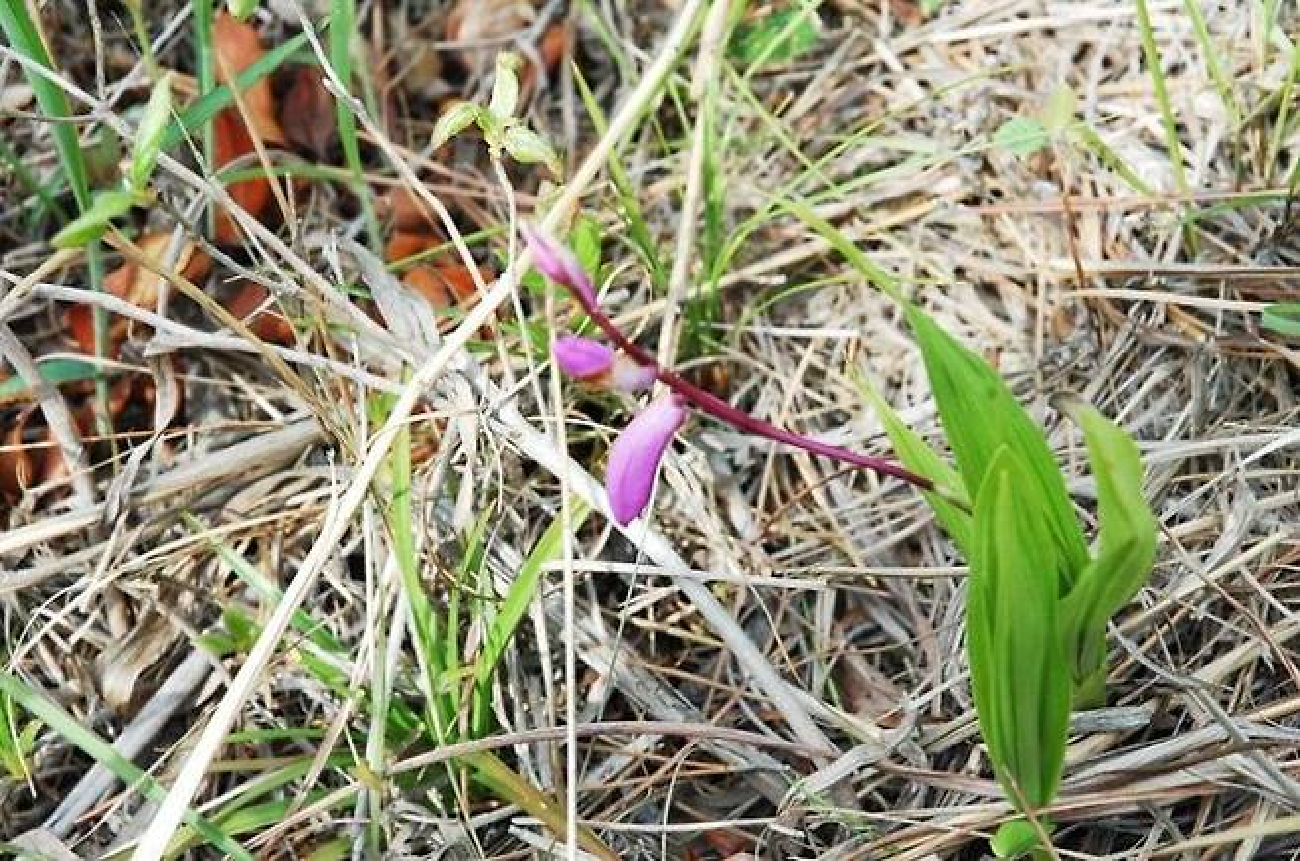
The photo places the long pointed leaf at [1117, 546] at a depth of 60.5 cm.
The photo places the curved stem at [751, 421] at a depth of 60.1 cm.
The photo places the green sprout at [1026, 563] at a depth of 61.7 cm.
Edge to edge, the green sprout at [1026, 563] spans 5.0 cm.
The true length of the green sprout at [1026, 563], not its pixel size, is 14.9 cm.
